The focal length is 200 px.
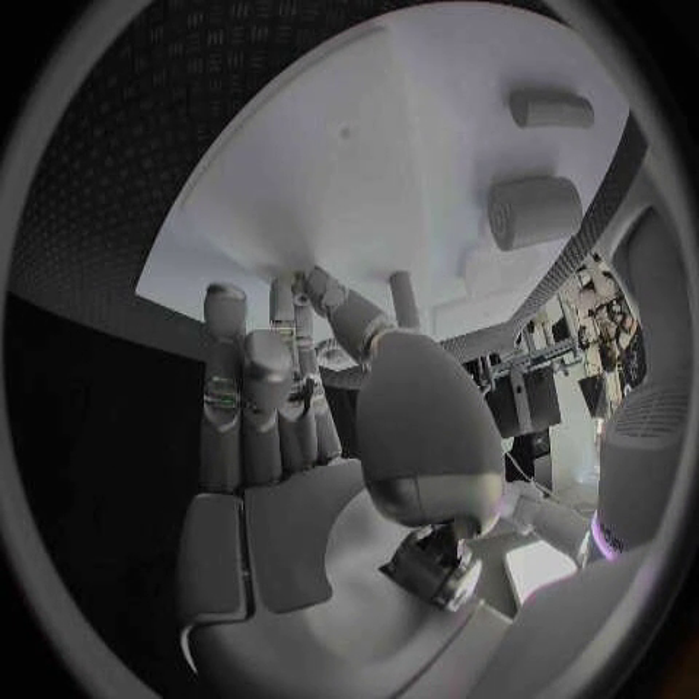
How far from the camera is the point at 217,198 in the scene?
67 millimetres

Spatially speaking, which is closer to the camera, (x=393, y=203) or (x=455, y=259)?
(x=393, y=203)

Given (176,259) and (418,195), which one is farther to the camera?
(176,259)

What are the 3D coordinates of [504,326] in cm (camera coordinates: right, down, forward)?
(35.5, -3.8, 34.9)

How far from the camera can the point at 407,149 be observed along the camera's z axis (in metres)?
0.060

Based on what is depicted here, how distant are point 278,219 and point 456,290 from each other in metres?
0.186

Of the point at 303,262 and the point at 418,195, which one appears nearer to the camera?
the point at 418,195

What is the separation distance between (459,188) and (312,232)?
0.283 feet

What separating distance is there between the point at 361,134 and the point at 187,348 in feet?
0.964

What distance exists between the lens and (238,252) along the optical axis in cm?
9.7

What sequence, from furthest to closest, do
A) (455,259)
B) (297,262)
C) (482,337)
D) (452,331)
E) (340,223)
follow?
(482,337) > (452,331) > (455,259) > (297,262) > (340,223)

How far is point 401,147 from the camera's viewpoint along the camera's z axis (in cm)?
6.0

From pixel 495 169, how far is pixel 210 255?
0.180 meters

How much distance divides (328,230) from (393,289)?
60 millimetres

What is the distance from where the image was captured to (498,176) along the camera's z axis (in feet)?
0.248

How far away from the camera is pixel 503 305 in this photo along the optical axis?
226 millimetres

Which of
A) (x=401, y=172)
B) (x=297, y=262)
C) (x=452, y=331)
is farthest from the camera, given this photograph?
(x=452, y=331)

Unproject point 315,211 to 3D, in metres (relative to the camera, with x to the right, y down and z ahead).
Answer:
(-0.014, -0.052, 0.084)

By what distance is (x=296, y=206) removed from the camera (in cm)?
8.0

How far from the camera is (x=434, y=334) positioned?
0.306 meters

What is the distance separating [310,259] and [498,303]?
254 millimetres

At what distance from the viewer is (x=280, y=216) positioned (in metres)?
0.083

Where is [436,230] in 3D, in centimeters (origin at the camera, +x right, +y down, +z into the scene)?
(6.2, -6.4, 11.6)
